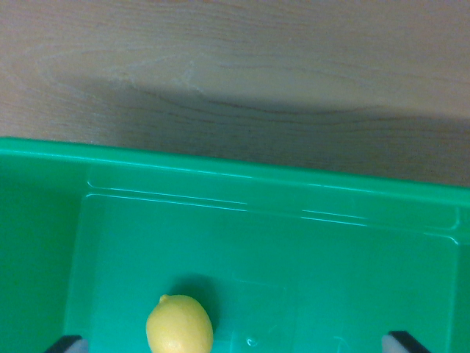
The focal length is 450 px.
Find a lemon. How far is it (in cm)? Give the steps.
Pixel: (178, 323)
Opposite edges: (146, 323), (211, 323)
Span in pixels = 211 - 146 = 65 px
True span ≈ 5.3 cm
Distance from the camera = focal length · true span / span in pixels = 450 · 5.3 / 65 = 36.7 cm
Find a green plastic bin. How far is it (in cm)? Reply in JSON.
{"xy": [301, 260], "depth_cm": 40.6}
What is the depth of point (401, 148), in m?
0.412
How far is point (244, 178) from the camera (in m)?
0.290
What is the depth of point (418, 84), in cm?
41.3
